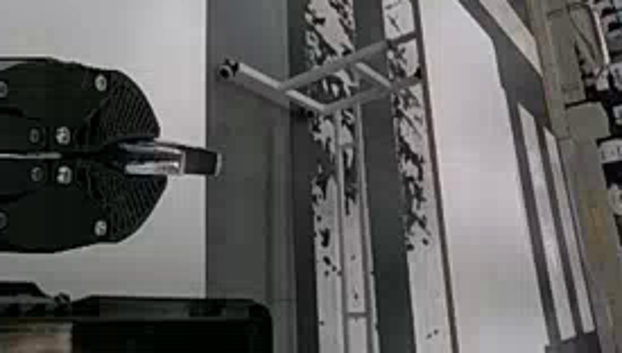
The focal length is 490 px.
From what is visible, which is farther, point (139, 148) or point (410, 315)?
point (410, 315)

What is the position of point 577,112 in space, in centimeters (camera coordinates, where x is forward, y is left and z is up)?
(586.1, -323.2, 78.5)

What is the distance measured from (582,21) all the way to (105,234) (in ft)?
26.715

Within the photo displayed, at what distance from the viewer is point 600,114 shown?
226.24 inches

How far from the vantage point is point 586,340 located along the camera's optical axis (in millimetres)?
4864

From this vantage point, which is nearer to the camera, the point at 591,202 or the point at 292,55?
the point at 292,55

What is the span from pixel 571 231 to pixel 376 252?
4062 millimetres

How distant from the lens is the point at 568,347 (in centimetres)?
433.8

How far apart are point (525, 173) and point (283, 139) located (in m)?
3.240

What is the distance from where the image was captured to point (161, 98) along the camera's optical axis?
0.535 metres

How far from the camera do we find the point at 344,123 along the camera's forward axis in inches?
86.39

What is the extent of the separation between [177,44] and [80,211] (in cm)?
43.9

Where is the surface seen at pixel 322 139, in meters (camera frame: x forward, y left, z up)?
(2.053, -0.048, 0.158)

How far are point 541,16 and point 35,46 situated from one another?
6.560 metres

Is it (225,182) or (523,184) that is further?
(523,184)

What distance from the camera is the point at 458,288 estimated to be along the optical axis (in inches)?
41.09

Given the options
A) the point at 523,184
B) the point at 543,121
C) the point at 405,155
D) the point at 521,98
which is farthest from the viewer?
the point at 543,121

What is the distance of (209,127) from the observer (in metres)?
1.575

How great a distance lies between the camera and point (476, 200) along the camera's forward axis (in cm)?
123.8

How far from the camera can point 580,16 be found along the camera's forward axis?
22.541 ft

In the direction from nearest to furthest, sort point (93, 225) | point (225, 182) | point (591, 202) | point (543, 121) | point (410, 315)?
1. point (93, 225)
2. point (225, 182)
3. point (410, 315)
4. point (543, 121)
5. point (591, 202)

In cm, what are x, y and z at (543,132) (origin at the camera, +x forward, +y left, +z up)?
(535.8, -256.8, 49.0)

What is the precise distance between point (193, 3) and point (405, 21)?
8.507 feet
